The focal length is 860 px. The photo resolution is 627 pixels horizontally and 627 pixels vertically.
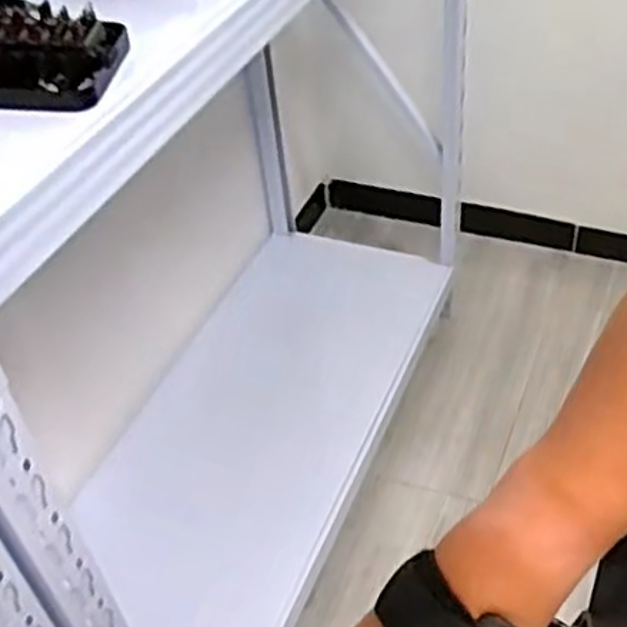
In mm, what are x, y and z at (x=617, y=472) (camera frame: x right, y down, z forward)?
(104, 53, 278)

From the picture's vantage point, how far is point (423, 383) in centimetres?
190.5

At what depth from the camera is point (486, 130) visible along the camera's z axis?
1.690m

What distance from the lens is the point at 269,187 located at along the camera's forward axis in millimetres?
1880

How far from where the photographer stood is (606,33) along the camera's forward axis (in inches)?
64.78

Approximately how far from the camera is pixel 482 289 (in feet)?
6.274

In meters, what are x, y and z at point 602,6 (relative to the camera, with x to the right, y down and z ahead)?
(0.537, -0.558, 1.622)

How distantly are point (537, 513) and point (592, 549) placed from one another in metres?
0.023

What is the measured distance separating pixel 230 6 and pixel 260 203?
1.036 m

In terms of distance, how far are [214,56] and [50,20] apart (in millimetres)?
141

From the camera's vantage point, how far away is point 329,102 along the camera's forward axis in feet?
6.758

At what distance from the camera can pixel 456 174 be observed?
1693mm

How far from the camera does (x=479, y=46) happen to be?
5.209 feet

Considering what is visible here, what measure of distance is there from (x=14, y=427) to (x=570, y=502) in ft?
1.443

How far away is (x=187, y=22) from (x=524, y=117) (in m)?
1.036

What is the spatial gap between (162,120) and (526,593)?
556 mm

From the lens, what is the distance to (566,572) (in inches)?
11.17

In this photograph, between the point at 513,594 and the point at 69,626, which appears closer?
the point at 513,594

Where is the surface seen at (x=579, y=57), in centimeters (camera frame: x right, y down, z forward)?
(51.2, -48.0, 167.1)
